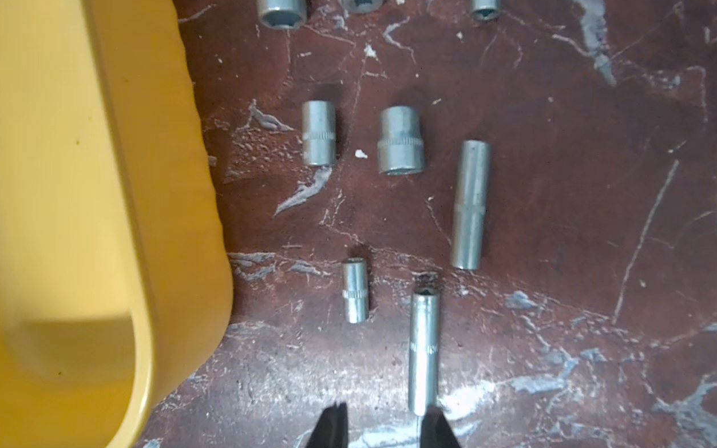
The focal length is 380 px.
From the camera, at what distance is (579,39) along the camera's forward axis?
5.46 inches

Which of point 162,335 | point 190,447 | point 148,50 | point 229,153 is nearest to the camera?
point 162,335

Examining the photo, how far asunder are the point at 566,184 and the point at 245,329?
0.155 m

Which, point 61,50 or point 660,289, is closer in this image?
point 660,289

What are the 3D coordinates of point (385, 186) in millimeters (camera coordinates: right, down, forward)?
(12, -15, 165)

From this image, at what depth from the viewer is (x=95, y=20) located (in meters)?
0.124

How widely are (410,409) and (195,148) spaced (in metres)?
0.138

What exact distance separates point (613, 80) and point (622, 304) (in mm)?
79

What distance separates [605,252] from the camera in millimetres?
144

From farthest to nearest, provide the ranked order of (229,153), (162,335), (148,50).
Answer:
1. (229,153)
2. (148,50)
3. (162,335)

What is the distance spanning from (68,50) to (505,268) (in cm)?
23.2

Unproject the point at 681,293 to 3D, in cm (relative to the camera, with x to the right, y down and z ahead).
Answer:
(12.1, 2.4, 13.9)

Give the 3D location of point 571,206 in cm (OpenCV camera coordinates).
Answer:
(8.3, -0.6, 14.6)

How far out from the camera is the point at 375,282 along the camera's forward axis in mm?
171

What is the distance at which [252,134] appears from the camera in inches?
7.07

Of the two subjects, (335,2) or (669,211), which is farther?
(335,2)

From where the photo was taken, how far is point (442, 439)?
8.1 cm

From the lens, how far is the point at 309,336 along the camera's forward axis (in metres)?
0.182

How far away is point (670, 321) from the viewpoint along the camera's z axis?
0.141m

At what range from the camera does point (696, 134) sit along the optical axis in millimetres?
132

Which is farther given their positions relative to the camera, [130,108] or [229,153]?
[229,153]

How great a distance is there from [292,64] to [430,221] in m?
0.088

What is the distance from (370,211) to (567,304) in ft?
0.285
